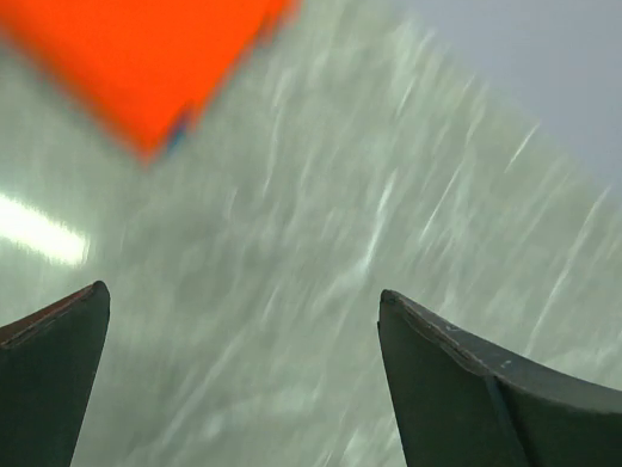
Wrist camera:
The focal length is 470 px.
Must the jaws be moved left so they line up with the orange cloth at (141, 31)? Return a boolean.
True
What's the distance from my viewpoint to the orange cloth at (141, 31) in inches? Leave out the unit.
13
